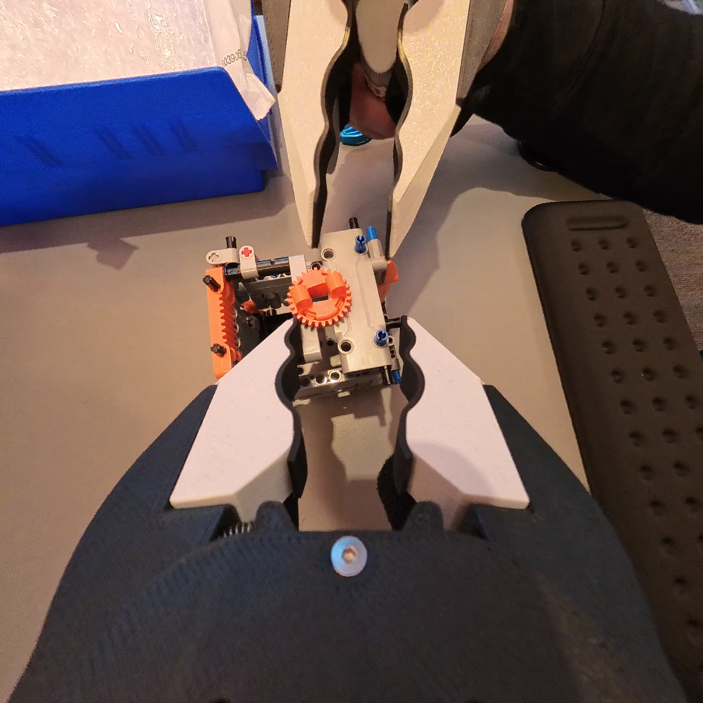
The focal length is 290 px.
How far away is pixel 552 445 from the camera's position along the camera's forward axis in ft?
0.717

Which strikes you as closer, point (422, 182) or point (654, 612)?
point (422, 182)

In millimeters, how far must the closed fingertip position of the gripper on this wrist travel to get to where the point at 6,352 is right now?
277

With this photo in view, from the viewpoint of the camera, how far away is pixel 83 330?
9.16 inches

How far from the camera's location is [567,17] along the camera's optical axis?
17.9cm

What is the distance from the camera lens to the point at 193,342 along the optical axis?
0.762 ft

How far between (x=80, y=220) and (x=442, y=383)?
336 mm

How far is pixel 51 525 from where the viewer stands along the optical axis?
0.652 ft

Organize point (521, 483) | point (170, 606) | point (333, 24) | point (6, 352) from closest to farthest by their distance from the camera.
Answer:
point (170, 606) < point (521, 483) < point (333, 24) < point (6, 352)

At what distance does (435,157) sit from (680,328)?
24.1 centimetres

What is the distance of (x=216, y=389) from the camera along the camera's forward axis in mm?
90

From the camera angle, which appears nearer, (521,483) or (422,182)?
(521,483)

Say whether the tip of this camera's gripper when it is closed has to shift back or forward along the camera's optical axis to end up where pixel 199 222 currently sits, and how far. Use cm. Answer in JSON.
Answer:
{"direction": "forward", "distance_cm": 10.8}

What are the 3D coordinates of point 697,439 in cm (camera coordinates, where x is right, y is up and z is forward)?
(23.6, -6.0, 20.2)

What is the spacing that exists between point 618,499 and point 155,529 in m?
0.265

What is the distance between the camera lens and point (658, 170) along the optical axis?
0.784ft

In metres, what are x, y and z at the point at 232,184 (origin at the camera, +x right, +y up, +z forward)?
(-0.102, 0.143, 0.253)

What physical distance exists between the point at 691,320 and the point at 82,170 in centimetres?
158.1

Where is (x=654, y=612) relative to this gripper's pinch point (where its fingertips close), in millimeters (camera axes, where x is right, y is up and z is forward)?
(184, -174, 28)

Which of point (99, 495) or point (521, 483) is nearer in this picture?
point (521, 483)

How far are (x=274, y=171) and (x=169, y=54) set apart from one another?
0.103 metres

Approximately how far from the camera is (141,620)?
0.042 m

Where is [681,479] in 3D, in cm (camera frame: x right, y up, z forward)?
(21.8, -8.4, 19.5)

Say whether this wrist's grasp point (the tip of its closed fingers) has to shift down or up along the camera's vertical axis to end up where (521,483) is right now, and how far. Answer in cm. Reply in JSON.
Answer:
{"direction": "down", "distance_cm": 4.4}

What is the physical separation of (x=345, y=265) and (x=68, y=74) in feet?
0.704

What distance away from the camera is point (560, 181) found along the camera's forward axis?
0.911ft

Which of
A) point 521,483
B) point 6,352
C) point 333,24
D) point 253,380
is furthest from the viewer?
point 6,352
